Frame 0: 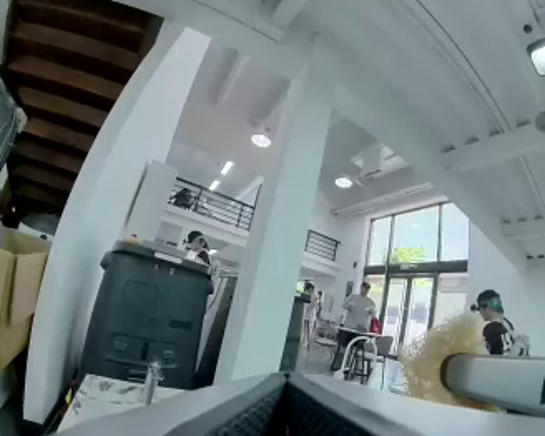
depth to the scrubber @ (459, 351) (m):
0.12
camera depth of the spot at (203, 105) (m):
5.33
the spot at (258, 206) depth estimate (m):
1.31
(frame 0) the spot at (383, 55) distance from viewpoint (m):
1.52
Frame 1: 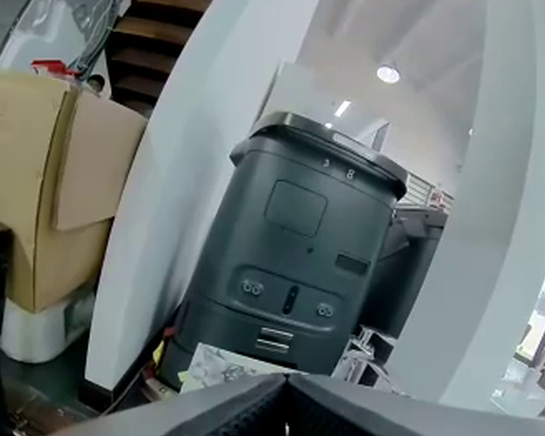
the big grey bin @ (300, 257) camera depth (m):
0.69
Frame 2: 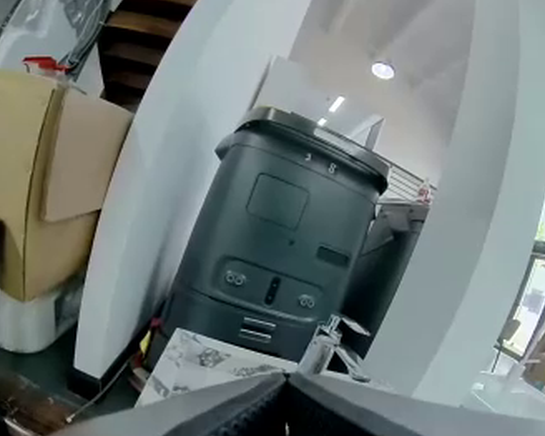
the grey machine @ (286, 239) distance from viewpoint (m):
0.72
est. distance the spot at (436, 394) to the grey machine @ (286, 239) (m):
0.57
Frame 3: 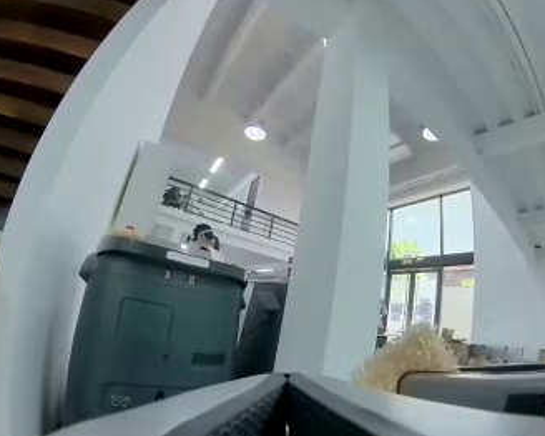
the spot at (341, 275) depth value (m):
0.66
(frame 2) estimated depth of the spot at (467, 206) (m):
0.54
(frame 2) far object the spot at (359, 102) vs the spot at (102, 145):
spot at (359, 102)
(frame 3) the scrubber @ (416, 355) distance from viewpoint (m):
0.12
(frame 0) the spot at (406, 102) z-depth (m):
1.82
